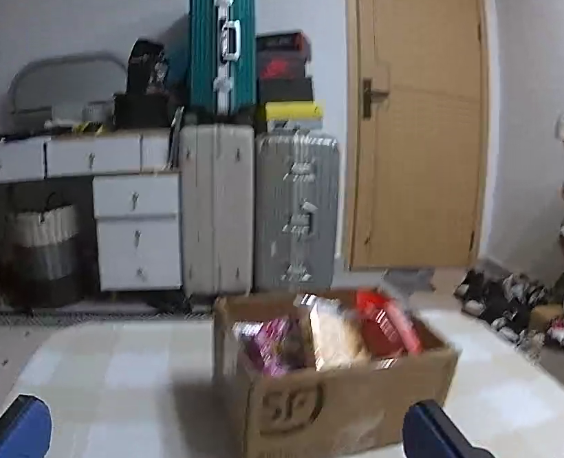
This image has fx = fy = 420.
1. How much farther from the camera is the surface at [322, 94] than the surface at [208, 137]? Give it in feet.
2.0
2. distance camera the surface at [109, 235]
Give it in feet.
6.7
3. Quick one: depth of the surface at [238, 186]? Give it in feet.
7.0
